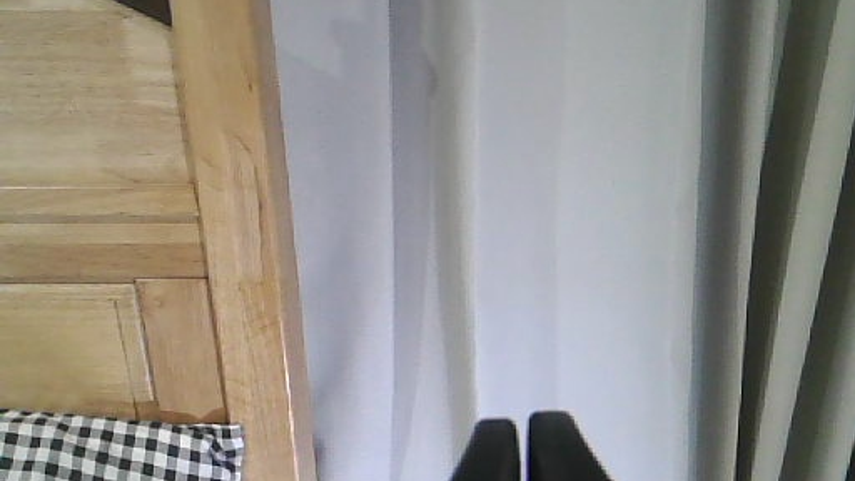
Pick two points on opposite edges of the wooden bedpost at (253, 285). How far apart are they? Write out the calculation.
True size: about 7.3 cm
Opposite edges: (209, 290), (295, 281)
Size in pixels = sqrt((295 - 209)^2 + (290 - 281)^2) = 86 px
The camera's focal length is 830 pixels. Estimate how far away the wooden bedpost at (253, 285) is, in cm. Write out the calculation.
Depth = focal length * true size / size in pixels = 830 * 7.3 / 86 = 70.5 cm
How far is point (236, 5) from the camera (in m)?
0.63
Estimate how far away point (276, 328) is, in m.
0.73
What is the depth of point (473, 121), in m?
0.74
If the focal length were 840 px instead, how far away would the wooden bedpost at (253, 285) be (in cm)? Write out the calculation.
Depth = focal length * true size / size in pixels = 840 * 7.3 / 86 = 71.3 cm
